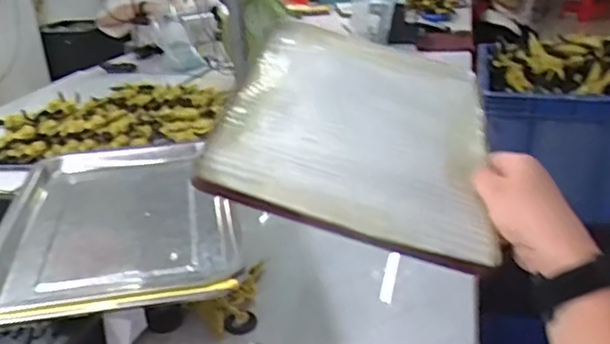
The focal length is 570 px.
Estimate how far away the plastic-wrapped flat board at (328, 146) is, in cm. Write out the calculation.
Opposite edges: (198, 160), (501, 252)
Actual span ≈ 28.7 cm
Span in the image = √((501 - 198)² + (252 - 160)²) = 317 px
Depth = focal length × actual span / span in the image = 570 × 28.7 / 317 = 51.6 cm
